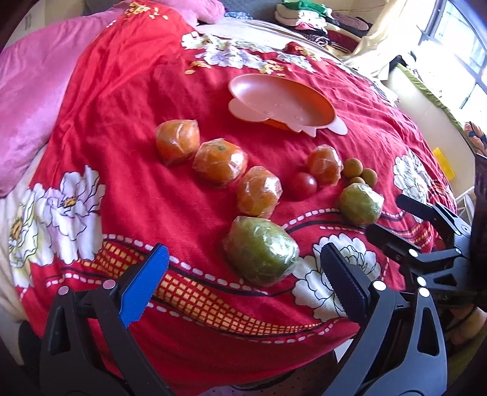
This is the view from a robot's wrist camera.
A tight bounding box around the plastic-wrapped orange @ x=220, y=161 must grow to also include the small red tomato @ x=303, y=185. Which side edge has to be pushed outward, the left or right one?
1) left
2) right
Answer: 2
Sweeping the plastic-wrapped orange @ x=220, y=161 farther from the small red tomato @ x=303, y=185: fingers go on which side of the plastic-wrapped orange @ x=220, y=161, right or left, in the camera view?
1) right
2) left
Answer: 1
